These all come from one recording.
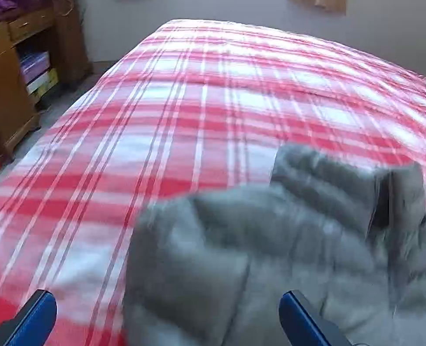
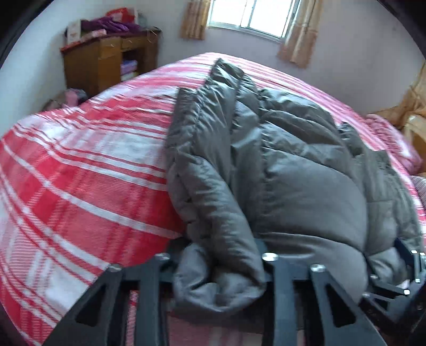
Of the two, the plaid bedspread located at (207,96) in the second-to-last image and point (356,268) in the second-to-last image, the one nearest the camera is point (356,268) in the second-to-last image.
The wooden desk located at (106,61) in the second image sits 89 cm from the camera.
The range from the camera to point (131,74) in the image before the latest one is 55 cm.
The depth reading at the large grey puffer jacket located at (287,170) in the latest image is 11 cm.
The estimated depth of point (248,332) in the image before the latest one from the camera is 16 cm.
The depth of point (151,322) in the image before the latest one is 15 cm.
